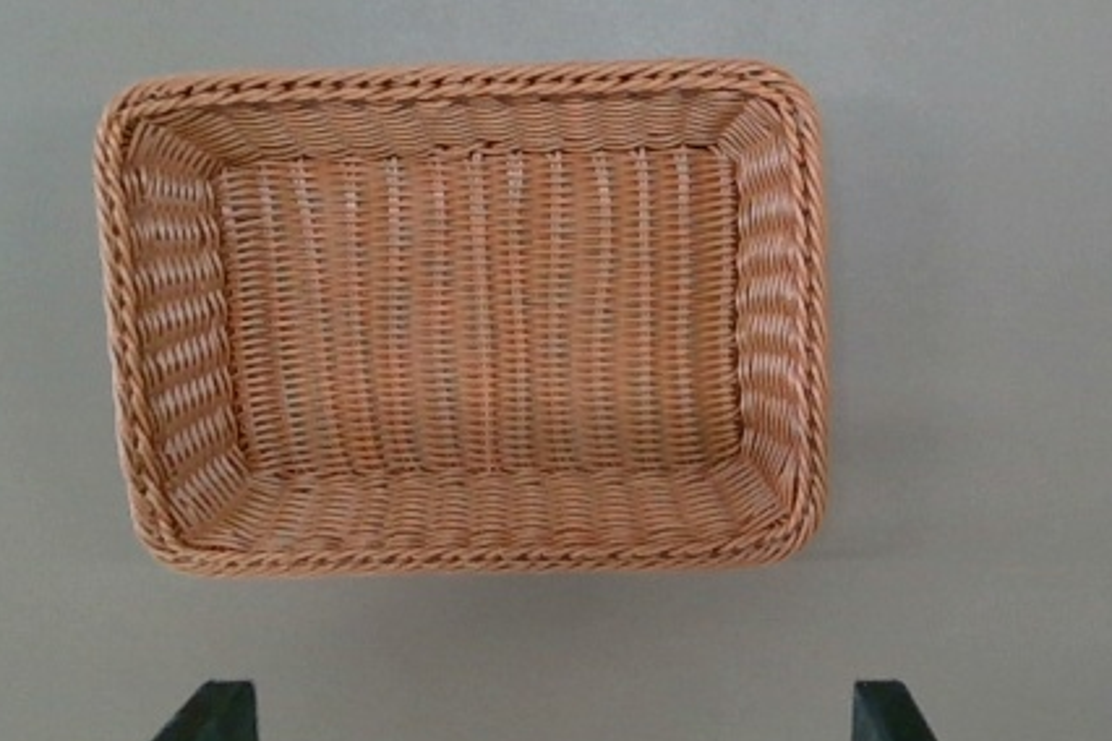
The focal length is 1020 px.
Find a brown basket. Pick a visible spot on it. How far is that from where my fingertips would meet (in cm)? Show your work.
Where the fingertips would meet: pixel (558, 704), depth ≈ 16.4 cm
Brown basket: pixel (447, 317), depth ≈ 54.7 cm
Ahead = object depth − fingertip depth = 54.7 − 16.4 = 38.3 cm
Right of the fingertips ≈ -8.3 cm
Down from the fingertips ≈ -6.5 cm
Total distance = √(ahead² + right² + down²) = √(38.3² + (-8.3)² + (-6.5)²) = 39.7 cm
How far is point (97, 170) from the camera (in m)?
0.48
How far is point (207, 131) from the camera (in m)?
0.50
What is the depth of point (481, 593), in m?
0.57
